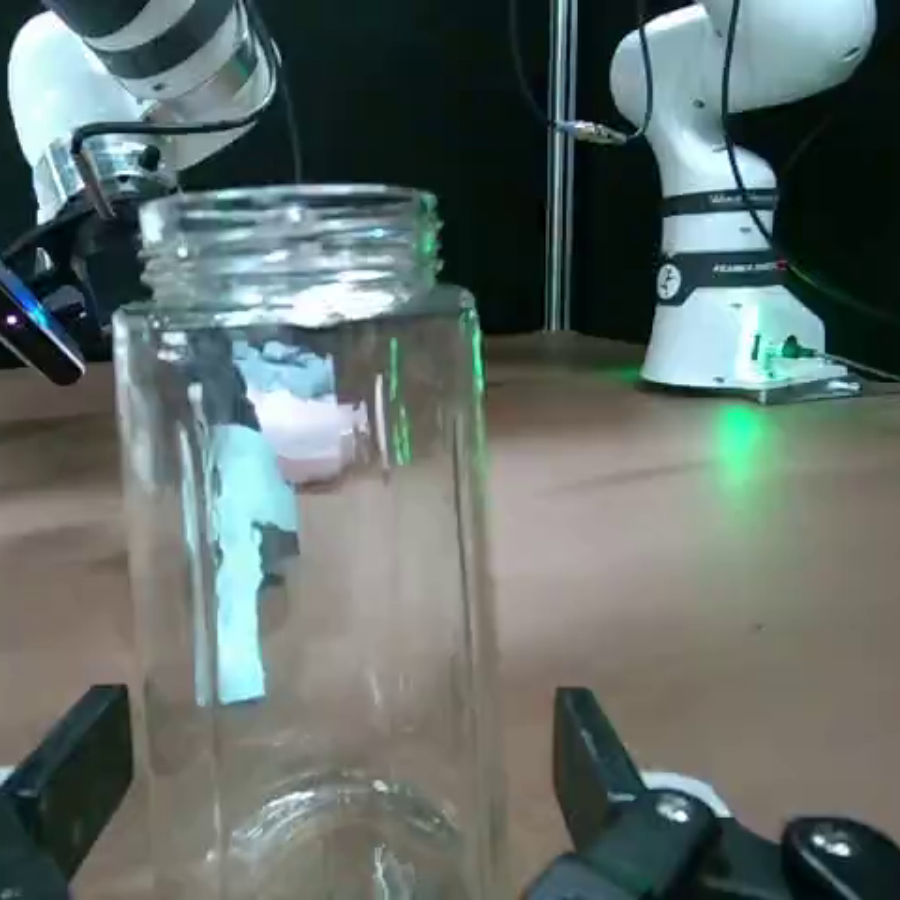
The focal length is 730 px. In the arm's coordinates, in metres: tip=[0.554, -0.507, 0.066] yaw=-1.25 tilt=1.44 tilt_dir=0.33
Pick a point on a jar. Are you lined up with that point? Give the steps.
Jar: pixel (299, 542)
Going straight down, the gripper lands at: (347, 696)
Offset right in the image ≈ -0.003 m
Offset up in the image ≈ -0.022 m, after correcting for the viewing angle (in raw pixels, the point is above the landing spot)
Image right, in the arm's axes = (cos(yaw), sin(yaw)) = (cos(-1.25), sin(-1.25)) = (0.315, -0.949)
Image up, in the arm's axes = (-sin(yaw), cos(yaw)) = (0.949, 0.315)
Move = offset right × image right + offset up × image up = -0.003 × (0.315, -0.949) + (-0.022) × (0.949, 0.315) = (-0.022, -0.004) m
Goal = tip + move = (0.554, -0.507) + (-0.022, -0.004) = (0.532, -0.511) m
Distance to move = √((-0.022)² + (-0.004)²) = 0.022 m
Lined up (within 0.02 m)? 0.022 ≥ 0.02, so no
